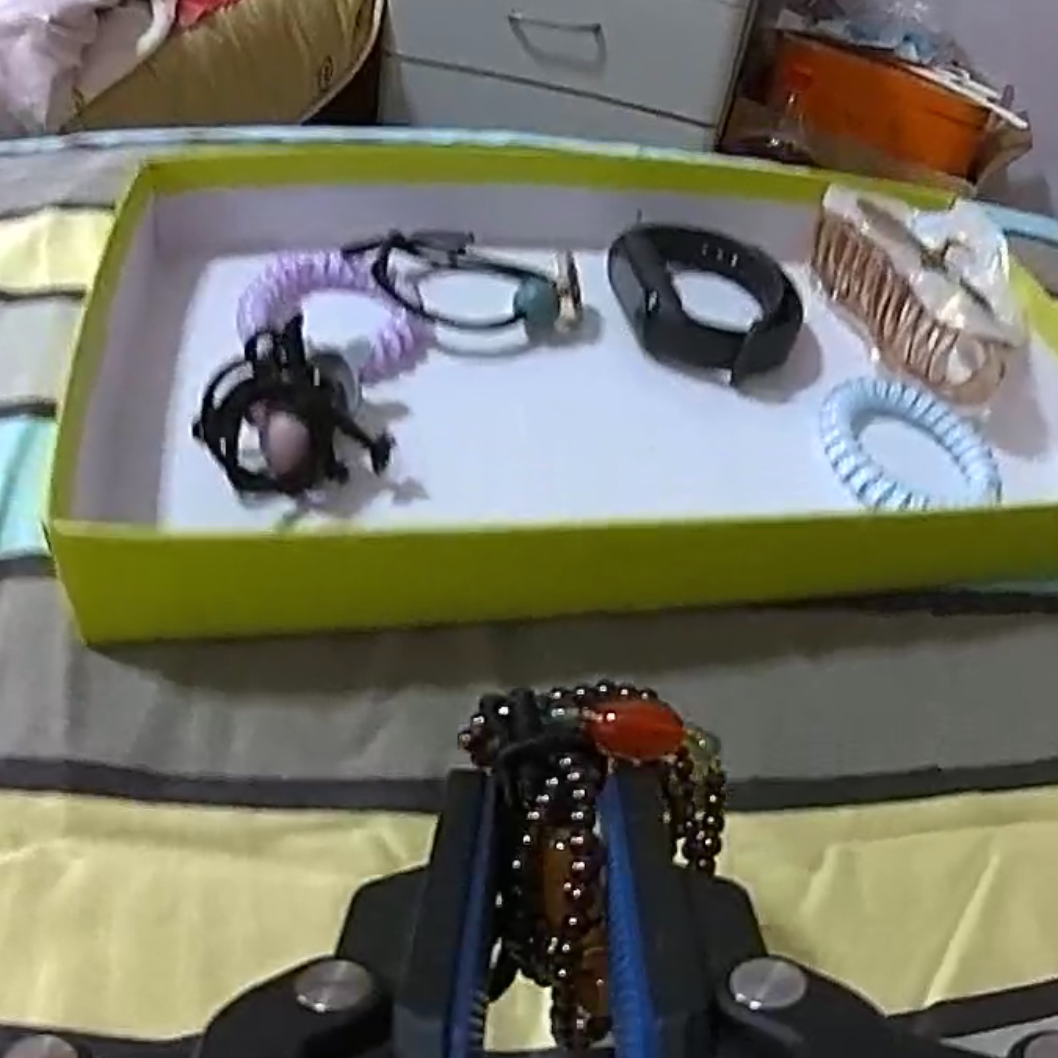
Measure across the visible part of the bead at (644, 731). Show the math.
Real size ~ 1.3 cm
Opposite edges: (586, 731), (685, 731)
Size in pixels = 685 - 586 = 99 px
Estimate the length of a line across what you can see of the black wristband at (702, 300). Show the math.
Real size ~ 5.8 cm
Opposite edges: (609, 272), (799, 330)
Size in pixels = sqrt((799 - 609)**2 + (330 - 272)**2) = 199 px
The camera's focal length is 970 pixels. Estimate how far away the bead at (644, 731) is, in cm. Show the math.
Depth = focal length * real size / size in pixels = 970 * 1.3 / 99 = 12.7 cm
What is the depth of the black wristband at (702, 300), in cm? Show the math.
Depth = focal length * real size / size in pixels = 970 * 5.8 / 199 = 28.3 cm
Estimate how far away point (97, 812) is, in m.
0.160
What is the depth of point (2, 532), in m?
0.197
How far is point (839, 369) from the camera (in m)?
0.280
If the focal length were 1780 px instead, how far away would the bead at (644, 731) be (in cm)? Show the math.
Depth = focal length * real size / size in pixels = 1780 * 1.3 / 99 = 23.4 cm
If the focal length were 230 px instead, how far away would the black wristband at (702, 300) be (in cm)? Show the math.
Depth = focal length * real size / size in pixels = 230 * 5.8 / 199 = 6.7 cm
